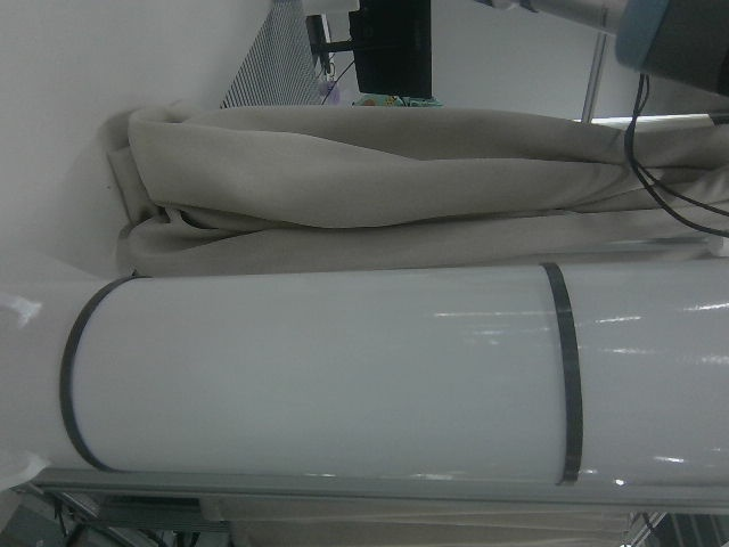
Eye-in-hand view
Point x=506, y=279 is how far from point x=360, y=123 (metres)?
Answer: ~0.455 m
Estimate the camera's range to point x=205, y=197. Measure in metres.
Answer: ~0.629 m
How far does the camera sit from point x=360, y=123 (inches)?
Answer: ~27.0 in
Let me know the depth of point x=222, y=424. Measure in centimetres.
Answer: ~27.4 cm
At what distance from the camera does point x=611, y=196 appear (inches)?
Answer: ~26.3 in
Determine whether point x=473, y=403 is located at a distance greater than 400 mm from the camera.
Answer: No
